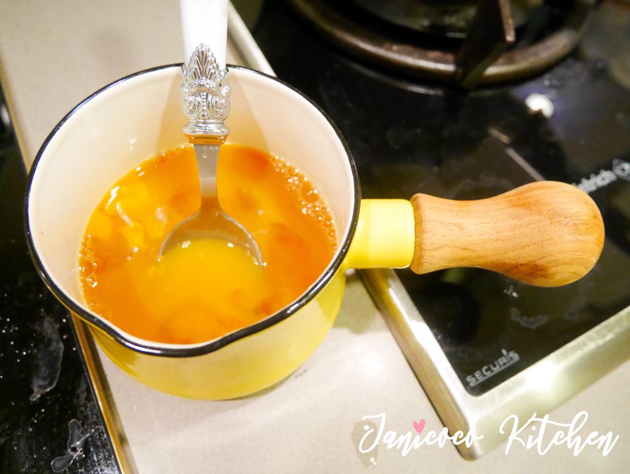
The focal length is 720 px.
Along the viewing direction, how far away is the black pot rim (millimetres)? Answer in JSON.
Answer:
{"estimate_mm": 251}
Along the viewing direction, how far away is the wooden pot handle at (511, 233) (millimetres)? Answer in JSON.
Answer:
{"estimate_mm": 290}
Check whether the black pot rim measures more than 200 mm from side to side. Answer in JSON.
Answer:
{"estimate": false}
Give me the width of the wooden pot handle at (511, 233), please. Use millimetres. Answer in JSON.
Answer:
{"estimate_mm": 35}
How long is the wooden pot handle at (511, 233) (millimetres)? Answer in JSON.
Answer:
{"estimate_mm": 75}
